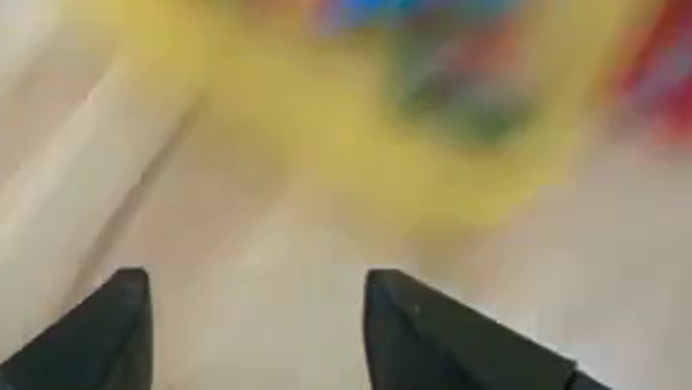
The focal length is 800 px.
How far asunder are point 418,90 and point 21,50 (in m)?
0.161

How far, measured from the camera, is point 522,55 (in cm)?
32.3

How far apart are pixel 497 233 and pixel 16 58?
20.0 cm

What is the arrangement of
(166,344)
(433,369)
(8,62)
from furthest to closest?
1. (8,62)
2. (166,344)
3. (433,369)

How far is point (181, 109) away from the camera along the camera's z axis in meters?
0.308

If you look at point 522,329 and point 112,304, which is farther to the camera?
point 522,329

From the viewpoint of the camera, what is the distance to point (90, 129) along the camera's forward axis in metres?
0.303

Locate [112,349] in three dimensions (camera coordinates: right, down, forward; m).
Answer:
(-0.023, 0.015, 0.078)

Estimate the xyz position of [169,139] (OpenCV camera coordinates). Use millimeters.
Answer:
(-69, -21, 304)

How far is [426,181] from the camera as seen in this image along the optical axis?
306mm

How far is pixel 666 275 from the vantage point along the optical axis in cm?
30.2

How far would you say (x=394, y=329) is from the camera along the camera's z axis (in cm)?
9.7

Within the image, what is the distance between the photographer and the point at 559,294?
0.975ft

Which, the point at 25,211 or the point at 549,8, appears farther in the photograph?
the point at 549,8

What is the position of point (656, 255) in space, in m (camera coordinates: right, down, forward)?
(0.105, 0.021, 0.304)

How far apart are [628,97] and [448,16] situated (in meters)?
0.072

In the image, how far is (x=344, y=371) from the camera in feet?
0.931

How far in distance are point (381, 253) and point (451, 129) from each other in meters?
0.055

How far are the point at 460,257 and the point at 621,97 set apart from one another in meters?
0.086

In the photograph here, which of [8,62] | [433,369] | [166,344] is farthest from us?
[8,62]

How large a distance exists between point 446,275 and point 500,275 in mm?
19

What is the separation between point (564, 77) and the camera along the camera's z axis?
321mm

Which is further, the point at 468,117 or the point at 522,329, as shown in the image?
the point at 468,117
